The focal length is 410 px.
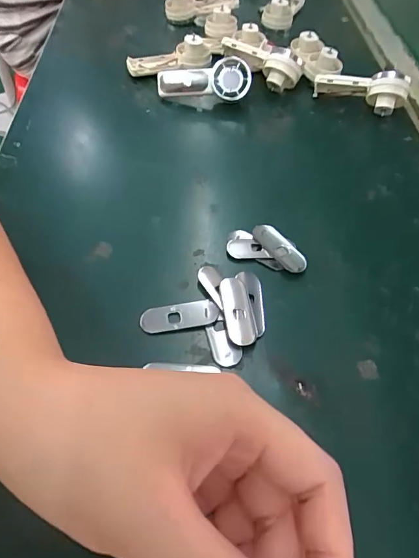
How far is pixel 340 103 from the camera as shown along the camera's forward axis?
430 mm

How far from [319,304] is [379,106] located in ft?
0.822

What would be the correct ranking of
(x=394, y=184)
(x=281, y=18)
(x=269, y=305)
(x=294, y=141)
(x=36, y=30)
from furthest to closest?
(x=36, y=30) → (x=281, y=18) → (x=294, y=141) → (x=394, y=184) → (x=269, y=305)

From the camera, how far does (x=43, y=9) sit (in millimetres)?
784

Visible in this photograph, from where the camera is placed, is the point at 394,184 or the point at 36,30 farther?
the point at 36,30

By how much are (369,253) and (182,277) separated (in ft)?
0.477

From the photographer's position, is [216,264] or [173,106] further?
[173,106]

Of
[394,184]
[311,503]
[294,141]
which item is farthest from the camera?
[294,141]

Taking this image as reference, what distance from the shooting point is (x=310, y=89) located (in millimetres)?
444

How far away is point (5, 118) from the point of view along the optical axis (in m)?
1.430

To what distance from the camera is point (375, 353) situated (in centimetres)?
26.0

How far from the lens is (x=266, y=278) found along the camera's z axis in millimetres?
292

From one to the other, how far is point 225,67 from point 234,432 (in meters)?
0.381

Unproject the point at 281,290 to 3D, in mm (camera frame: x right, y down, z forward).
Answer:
(51, 8, 287)

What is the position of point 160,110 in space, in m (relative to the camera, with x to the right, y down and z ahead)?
(-0.050, -0.171, 0.412)

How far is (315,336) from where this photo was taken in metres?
0.268

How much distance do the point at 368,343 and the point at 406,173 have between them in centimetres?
18.8

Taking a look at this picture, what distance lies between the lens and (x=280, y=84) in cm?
42.5

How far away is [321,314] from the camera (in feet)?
0.905

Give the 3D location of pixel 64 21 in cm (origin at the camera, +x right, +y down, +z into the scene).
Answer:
(-25.4, -45.1, 71.1)

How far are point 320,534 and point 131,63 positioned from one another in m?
0.452

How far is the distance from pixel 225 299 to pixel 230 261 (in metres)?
0.037
